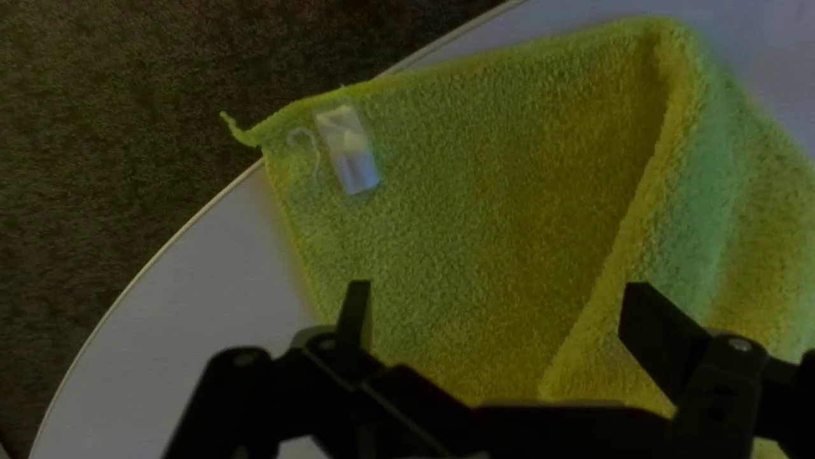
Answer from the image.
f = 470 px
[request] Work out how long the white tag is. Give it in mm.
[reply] 38
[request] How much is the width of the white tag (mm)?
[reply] 19
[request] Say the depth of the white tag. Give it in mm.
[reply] 208
